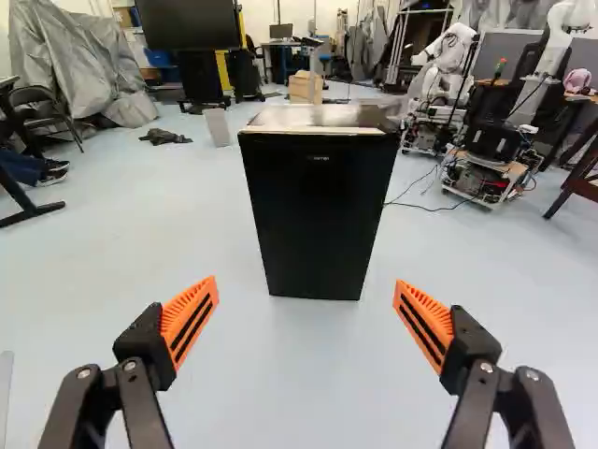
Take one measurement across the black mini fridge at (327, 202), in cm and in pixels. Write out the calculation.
Actual size ≈ 44.7 cm
Edge pixels: (251, 202), (383, 202)
Size in pixels = 383 - 251 = 132 px
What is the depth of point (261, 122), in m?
0.719
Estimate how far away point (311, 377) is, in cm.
85.2
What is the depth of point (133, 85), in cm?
349.8
